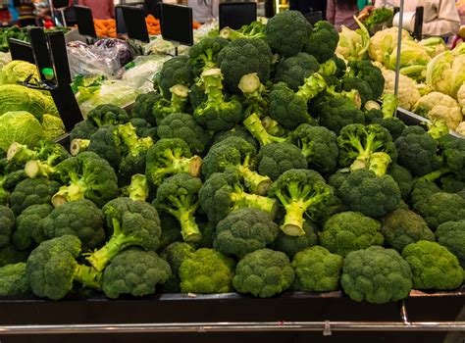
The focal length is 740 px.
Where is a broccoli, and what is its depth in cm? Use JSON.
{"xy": [230, 197], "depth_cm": 159.8}
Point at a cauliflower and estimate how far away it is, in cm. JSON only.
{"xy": [439, 109], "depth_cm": 234.7}
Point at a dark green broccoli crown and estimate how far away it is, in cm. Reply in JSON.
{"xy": [376, 275], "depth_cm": 144.8}
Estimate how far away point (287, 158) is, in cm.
167.4
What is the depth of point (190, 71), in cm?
195.8
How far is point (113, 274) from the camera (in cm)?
148.2
